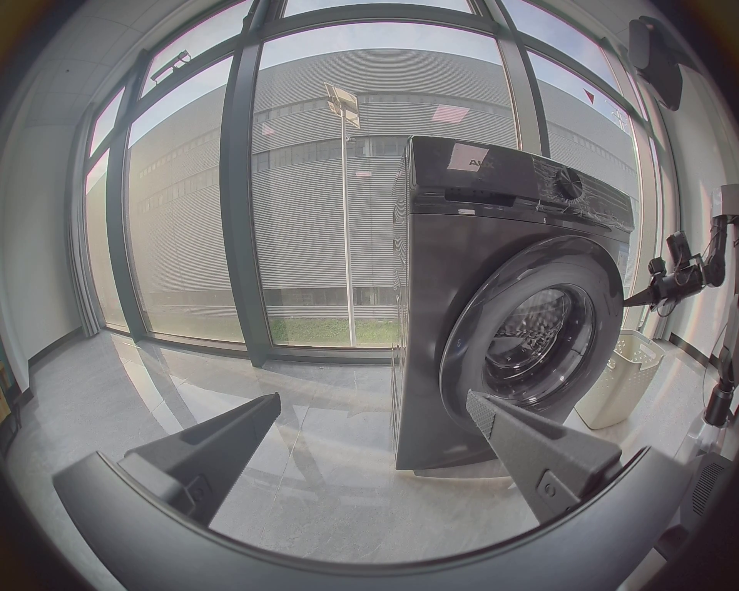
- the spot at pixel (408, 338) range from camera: 336 mm
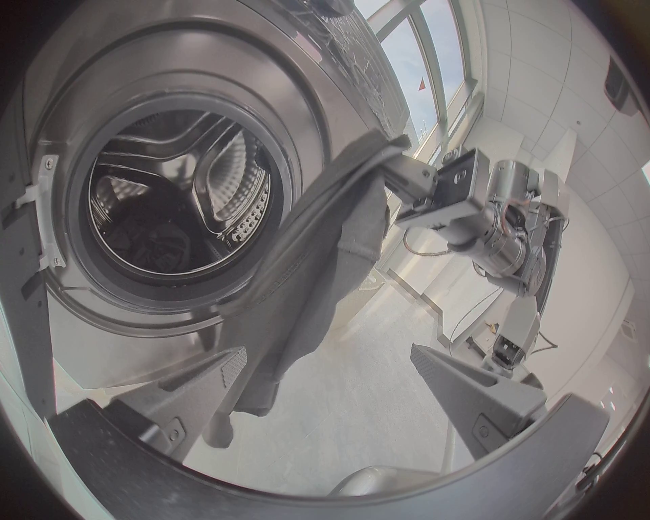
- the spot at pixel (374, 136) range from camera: 112 mm
